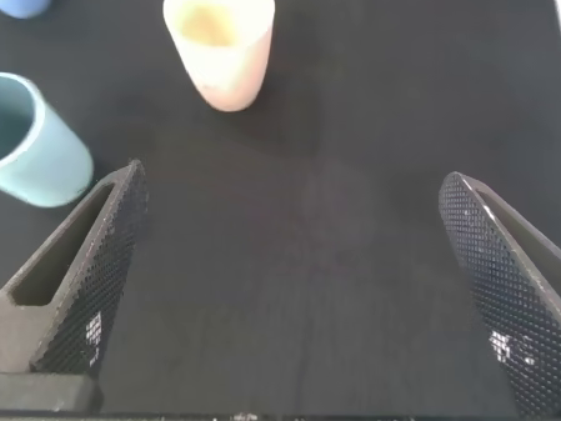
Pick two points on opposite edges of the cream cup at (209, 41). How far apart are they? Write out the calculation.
Real size ≈ 6.8 cm
Edges: (174, 41), (270, 41)
Apparent size = 270 - 174 = 96 px
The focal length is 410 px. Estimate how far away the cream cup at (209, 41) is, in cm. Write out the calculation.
Depth = focal length × real size / apparent size = 410 × 6.8 / 96 = 29.0 cm
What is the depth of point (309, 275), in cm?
32.8
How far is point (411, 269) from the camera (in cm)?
32.9
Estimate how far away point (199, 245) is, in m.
0.336
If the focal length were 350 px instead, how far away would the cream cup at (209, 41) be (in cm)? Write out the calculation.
Depth = focal length × real size / apparent size = 350 × 6.8 / 96 = 24.8 cm
